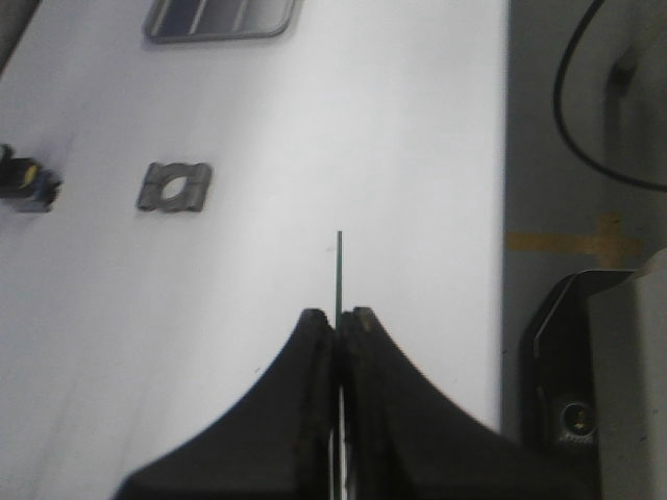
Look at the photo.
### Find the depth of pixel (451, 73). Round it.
Pixel (451, 73) sits about 40 centimetres away.

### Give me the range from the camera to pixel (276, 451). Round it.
It's roughly 6 centimetres from the lens.

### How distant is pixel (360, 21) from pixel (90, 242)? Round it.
29 centimetres or so.

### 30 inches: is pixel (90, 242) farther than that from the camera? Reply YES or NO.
NO

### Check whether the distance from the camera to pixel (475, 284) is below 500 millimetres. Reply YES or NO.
YES

